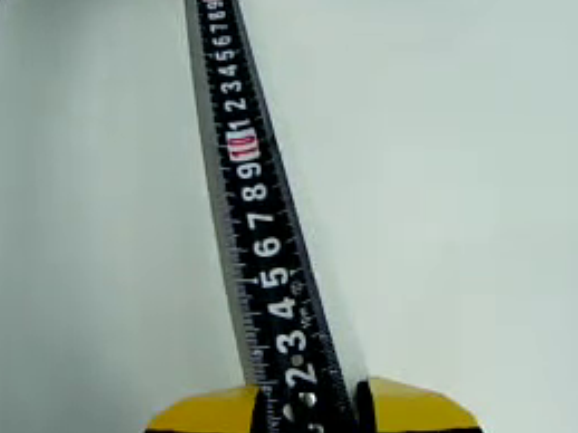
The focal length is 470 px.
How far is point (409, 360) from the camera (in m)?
0.129
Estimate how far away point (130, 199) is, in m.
0.169
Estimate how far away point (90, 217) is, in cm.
16.6
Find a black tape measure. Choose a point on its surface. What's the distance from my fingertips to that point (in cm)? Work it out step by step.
Where the fingertips would meet: pixel (315, 380), depth ≈ 12.5 cm
Black tape measure: pixel (284, 335), depth ≈ 12.5 cm
Ahead = object depth − fingertip depth = 12.5 − 12.5 = 0.0 cm
Right of the fingertips ≈ -0.9 cm
Down from the fingertips ≈ -1.4 cm
Distance = √(ahead² + right² + down²) = √(0.0² + (-0.9)² + (-1.4)²) = 1.7 cm
